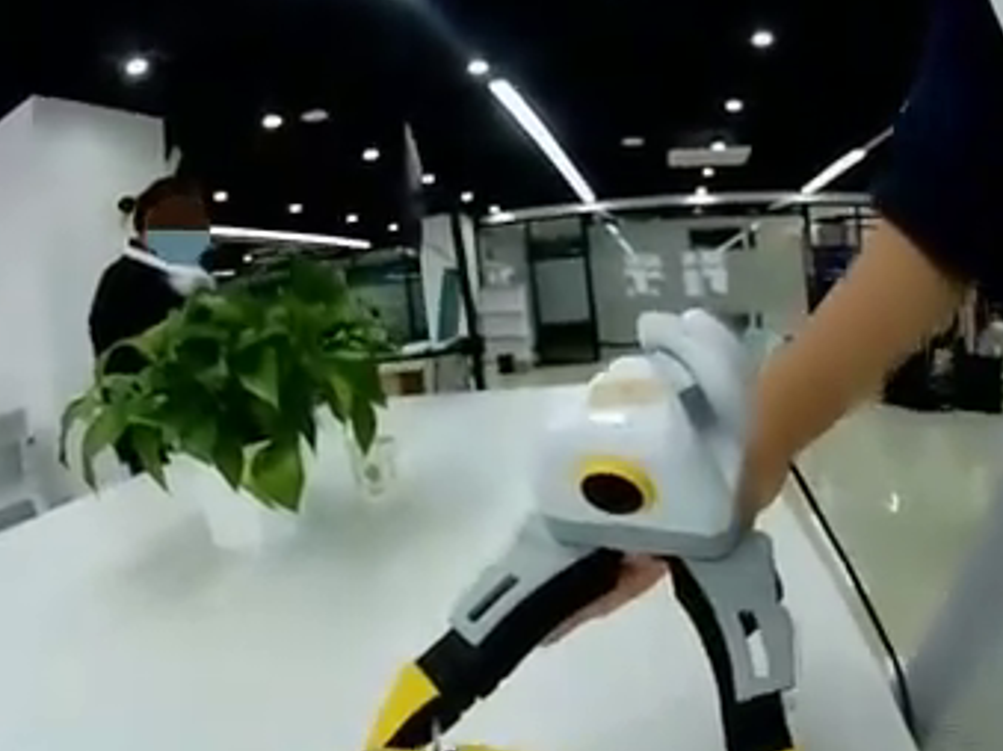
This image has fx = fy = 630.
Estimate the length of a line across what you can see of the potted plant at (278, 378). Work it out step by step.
Real size ~ 30.7 cm
Opposite edges: (146, 473), (368, 314)
Size in the image = sqrt((368 - 146)**2 + (473 - 314)**2) = 273 px
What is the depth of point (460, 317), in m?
2.037
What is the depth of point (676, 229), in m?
5.166
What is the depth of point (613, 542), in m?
0.229
